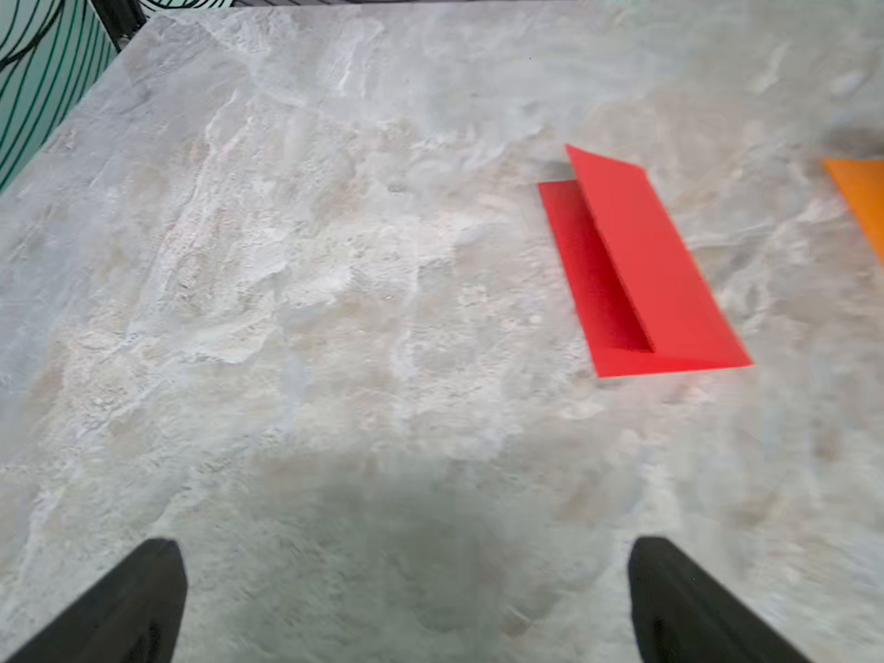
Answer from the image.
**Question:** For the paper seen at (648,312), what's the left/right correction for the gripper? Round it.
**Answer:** Right: 0.11 m.

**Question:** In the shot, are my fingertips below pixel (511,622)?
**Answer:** No.

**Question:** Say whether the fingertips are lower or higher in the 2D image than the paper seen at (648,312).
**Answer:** Lower.

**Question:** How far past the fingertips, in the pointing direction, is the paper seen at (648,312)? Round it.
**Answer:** 0.12 m.

